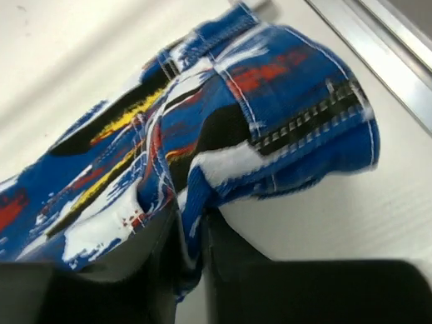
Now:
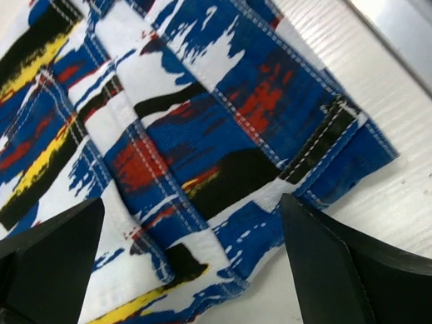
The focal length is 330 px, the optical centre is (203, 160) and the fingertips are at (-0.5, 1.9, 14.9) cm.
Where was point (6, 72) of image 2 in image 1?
[111, 115]
